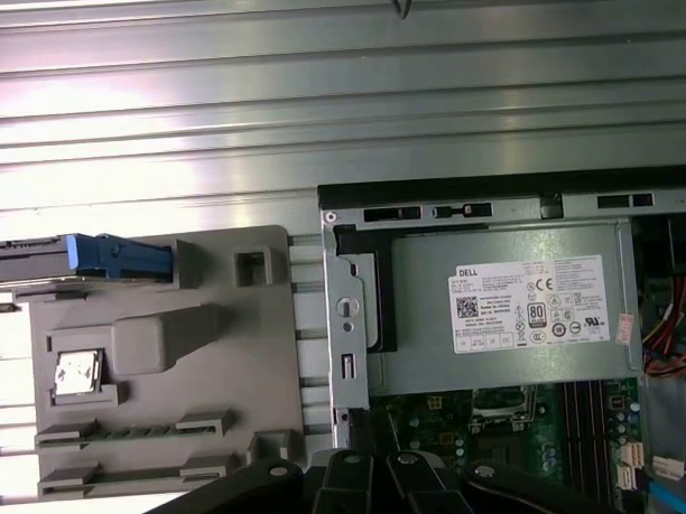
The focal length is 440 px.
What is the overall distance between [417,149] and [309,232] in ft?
0.38

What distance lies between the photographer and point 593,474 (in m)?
0.35

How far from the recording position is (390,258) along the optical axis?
8.13 inches

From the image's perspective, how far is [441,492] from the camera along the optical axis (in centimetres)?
9.4

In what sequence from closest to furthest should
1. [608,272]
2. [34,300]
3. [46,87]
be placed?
[608,272] < [34,300] < [46,87]

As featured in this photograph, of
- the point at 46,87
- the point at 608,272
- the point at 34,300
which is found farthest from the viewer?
the point at 46,87

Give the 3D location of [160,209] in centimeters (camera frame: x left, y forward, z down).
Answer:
(15.5, 37.4, -4.0)

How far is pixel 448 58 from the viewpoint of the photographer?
1.268 ft

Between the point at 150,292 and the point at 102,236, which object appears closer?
the point at 102,236

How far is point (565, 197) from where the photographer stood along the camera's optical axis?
0.21 metres

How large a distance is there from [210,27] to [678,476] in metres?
0.54

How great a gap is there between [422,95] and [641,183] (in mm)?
215

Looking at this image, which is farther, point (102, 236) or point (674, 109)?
point (674, 109)

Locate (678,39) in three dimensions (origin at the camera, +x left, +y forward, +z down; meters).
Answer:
(-0.297, 0.393, -0.192)

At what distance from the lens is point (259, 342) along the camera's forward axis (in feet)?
1.20

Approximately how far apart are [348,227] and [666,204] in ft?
0.50

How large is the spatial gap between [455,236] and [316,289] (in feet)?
0.59

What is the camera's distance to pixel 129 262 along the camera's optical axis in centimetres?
26.2

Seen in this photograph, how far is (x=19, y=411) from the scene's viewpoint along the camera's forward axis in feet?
1.19

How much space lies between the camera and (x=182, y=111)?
14.90 inches

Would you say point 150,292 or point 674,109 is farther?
point 674,109

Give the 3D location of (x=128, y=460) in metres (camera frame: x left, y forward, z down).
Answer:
(0.176, 0.356, 0.167)

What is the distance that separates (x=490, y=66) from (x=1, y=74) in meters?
0.42
